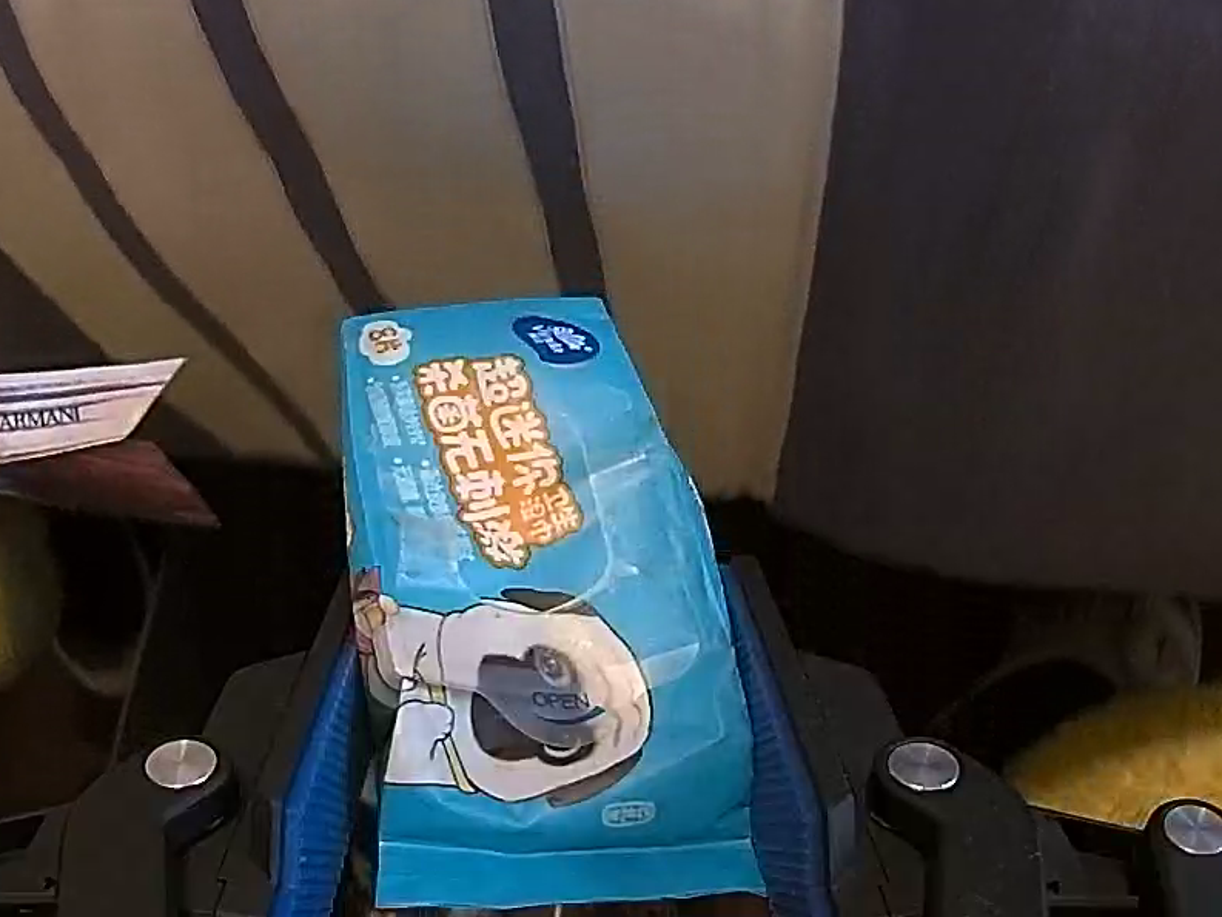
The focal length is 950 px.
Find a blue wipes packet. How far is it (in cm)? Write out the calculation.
Pixel: (547, 666)
Edges: (355, 617), (721, 590)
Apparent span = sqrt((721 - 355)^2 + (617 - 590)^2) = 367 px
Real span: about 4.1 cm
Distance = focal length * real span / apparent span = 950 * 4.1 / 367 = 10.6 cm
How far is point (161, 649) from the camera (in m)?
0.309
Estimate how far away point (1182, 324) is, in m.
0.147
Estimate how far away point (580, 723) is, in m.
0.093
